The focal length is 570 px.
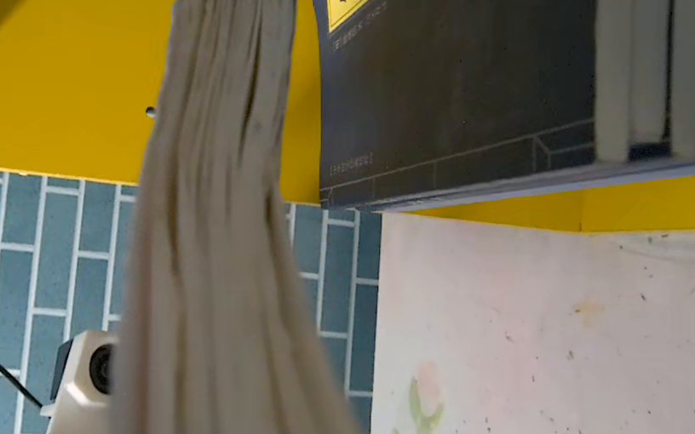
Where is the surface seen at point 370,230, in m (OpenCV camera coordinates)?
(0.019, 0.015, 0.700)

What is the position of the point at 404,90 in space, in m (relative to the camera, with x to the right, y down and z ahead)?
(0.019, -0.046, 0.237)

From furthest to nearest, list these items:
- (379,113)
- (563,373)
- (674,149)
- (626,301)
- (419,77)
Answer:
(563,373) > (626,301) > (379,113) > (419,77) > (674,149)

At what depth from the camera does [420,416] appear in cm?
54.5

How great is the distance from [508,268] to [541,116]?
0.30 metres

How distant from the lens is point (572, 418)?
0.39 m

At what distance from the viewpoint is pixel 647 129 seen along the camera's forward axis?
0.524ft

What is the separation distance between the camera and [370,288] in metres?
0.69

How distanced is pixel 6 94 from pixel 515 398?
1.230ft

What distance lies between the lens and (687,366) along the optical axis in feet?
1.08

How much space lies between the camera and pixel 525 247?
444 millimetres

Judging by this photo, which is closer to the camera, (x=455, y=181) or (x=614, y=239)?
(x=455, y=181)

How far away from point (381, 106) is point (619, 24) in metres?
0.11

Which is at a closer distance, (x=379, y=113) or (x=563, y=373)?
(x=379, y=113)

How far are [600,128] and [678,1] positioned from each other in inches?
1.44

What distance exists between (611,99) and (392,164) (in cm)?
9.8

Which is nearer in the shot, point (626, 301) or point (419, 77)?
point (419, 77)

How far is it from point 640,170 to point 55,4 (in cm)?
25.7

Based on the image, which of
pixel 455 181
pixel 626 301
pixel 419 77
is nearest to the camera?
pixel 455 181

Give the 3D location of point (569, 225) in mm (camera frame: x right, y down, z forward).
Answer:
(124, 4, 383)

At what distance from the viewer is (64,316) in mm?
559

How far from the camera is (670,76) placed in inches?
6.39

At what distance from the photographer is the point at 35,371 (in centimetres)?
54.4
